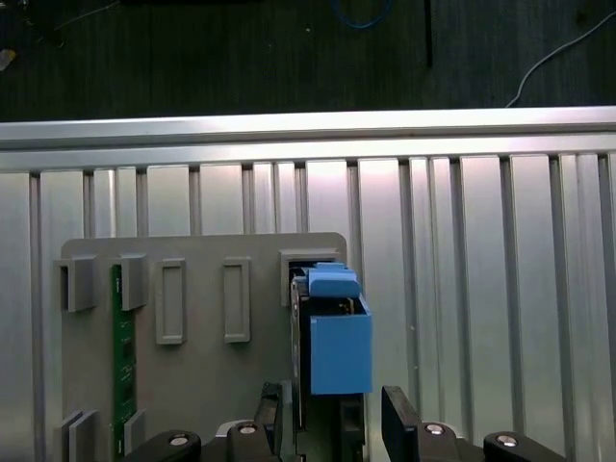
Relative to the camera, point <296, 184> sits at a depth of 29 cm.
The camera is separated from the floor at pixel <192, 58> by 112 cm.
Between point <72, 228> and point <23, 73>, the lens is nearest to point <72, 228>.
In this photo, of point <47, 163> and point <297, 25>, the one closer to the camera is point <47, 163>.
